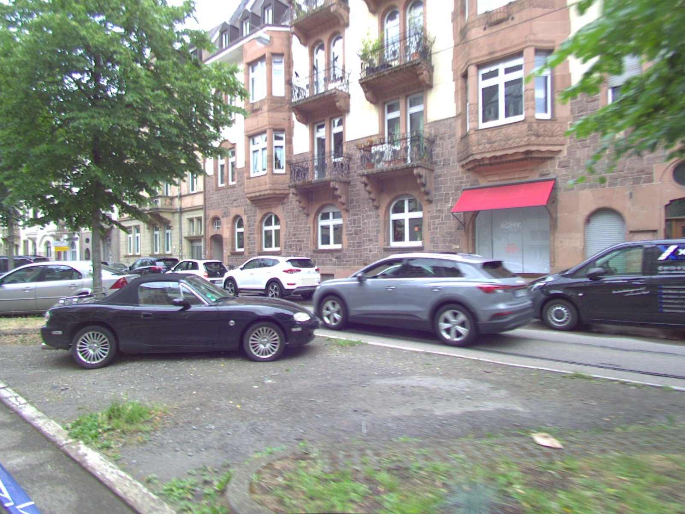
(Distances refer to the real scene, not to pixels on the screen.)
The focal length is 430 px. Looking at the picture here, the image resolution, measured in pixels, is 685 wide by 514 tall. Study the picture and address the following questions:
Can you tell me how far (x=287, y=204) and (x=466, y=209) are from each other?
9.79 m

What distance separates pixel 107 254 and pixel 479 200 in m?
31.9

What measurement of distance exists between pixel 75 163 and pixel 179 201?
19140mm

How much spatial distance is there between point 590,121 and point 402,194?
13.2 m

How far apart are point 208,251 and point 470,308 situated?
2080 cm

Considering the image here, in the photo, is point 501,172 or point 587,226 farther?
point 501,172

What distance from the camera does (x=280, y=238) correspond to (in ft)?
69.9

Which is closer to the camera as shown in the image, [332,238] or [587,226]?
[587,226]

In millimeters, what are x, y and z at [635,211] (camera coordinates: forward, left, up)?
(12113, -8122, 1230)

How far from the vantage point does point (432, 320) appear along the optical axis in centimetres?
760

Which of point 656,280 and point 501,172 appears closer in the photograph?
point 656,280

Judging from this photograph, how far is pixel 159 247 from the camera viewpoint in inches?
1131

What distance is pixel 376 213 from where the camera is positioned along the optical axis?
57.8ft

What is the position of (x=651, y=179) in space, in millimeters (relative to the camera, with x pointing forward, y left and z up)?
(11924, -8420, 2047)

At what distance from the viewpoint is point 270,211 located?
2175 cm

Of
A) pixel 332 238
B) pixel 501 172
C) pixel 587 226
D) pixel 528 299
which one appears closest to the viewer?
pixel 528 299

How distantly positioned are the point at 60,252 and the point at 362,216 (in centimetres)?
3646

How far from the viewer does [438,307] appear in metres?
7.59

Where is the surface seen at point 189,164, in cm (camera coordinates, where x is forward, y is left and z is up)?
(932, 340, 199)

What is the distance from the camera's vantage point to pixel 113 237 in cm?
3338

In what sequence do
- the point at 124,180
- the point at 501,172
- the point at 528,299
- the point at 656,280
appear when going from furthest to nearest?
1. the point at 501,172
2. the point at 124,180
3. the point at 656,280
4. the point at 528,299

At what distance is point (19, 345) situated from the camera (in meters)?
7.16

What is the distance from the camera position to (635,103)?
9.15ft
